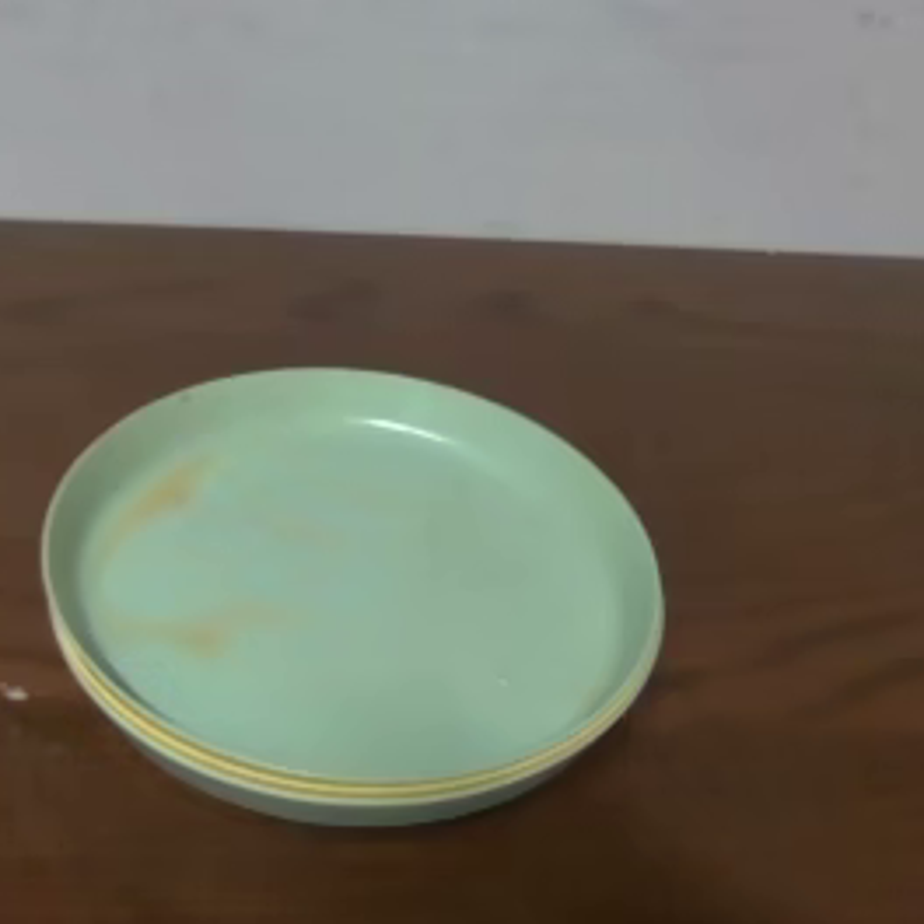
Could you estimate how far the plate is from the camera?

0.360 m

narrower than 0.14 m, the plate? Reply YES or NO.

NO

